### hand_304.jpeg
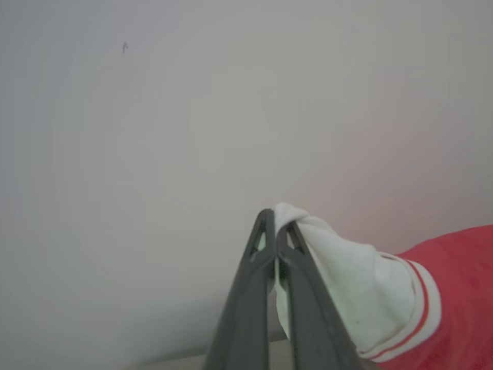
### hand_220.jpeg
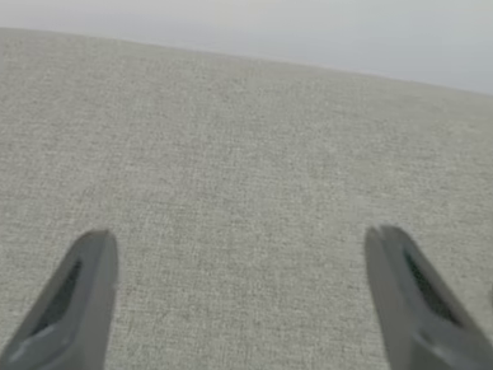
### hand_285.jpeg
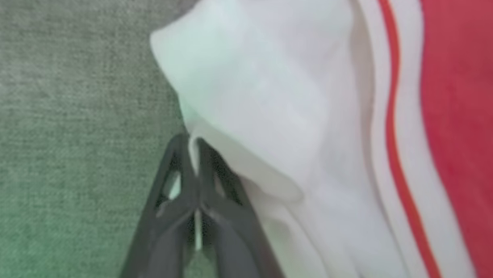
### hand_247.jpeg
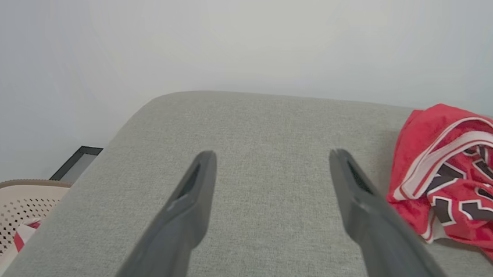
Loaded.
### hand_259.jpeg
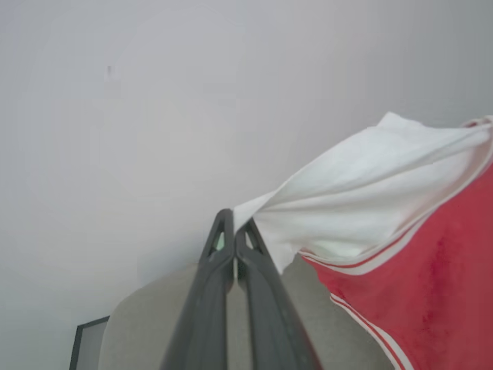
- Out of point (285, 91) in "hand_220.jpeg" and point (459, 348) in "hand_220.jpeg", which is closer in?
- point (459, 348) in "hand_220.jpeg"
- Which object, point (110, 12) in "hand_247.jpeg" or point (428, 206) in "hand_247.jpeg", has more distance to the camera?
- That would be point (110, 12) in "hand_247.jpeg".
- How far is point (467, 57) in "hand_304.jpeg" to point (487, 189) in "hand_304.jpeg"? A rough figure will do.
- Close to 18cm.
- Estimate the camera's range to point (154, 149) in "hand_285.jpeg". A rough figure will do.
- Roughly 10cm.
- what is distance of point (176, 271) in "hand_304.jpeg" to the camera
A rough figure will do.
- It's roughly 42cm from the lens.
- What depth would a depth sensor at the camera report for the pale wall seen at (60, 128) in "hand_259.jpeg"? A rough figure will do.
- Looks like 36cm.
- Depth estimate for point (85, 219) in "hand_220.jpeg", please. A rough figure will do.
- Depth: 31cm.
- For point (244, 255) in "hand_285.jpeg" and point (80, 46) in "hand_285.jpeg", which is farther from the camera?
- That's point (80, 46) in "hand_285.jpeg".
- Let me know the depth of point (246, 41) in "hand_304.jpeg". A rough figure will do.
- Around 23cm.
